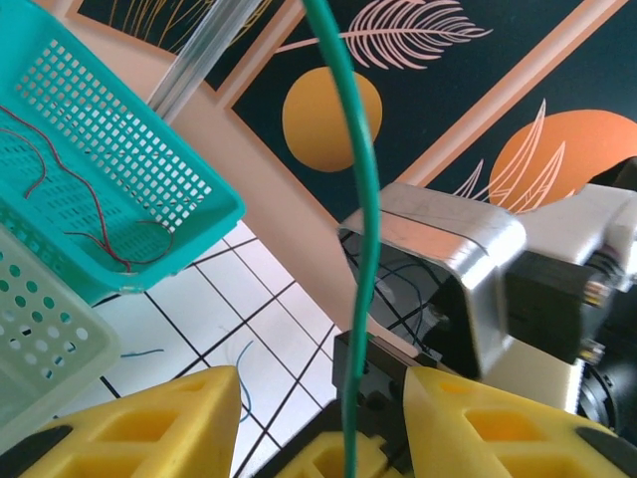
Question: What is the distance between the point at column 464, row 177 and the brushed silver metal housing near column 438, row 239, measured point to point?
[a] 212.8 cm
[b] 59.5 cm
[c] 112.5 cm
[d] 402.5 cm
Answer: [b] 59.5 cm

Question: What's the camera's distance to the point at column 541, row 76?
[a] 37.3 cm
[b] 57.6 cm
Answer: [b] 57.6 cm

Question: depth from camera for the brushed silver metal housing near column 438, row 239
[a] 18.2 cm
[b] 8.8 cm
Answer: [b] 8.8 cm

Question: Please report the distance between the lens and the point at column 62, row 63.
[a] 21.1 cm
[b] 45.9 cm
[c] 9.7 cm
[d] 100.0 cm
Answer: [b] 45.9 cm

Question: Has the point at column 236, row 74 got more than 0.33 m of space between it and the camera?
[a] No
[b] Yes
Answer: [b] Yes

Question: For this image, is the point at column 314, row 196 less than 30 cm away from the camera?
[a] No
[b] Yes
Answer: [a] No

